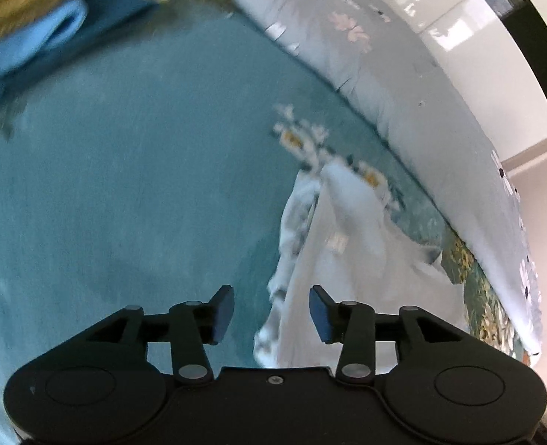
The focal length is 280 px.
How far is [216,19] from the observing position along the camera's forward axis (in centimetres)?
34.7

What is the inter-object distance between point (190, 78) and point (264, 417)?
12.85 inches

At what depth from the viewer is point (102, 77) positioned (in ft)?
0.724

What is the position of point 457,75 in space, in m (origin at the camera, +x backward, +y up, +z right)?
(-1.203, 0.863, 1.074)

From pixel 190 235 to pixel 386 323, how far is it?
175 millimetres

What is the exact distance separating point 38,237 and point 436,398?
239mm

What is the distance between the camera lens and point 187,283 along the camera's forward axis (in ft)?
0.682

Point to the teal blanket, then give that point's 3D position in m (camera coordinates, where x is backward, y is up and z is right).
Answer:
[123,198], at (-0.203, 0.020, -0.121)

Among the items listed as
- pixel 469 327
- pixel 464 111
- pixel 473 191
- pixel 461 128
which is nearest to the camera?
pixel 469 327

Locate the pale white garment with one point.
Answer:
(351, 257)

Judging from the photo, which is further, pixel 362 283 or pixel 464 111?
pixel 464 111

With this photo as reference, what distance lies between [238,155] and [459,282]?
0.468 metres

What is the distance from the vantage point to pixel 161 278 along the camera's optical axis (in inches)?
7.83

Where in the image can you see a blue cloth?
(27, 49)

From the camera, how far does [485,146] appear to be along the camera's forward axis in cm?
90.5

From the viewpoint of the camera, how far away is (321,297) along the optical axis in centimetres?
11.6

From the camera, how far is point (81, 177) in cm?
18.6

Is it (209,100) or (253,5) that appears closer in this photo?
(209,100)

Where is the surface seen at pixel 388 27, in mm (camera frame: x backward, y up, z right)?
(-737, 683, 401)

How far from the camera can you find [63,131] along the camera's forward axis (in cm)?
18.6
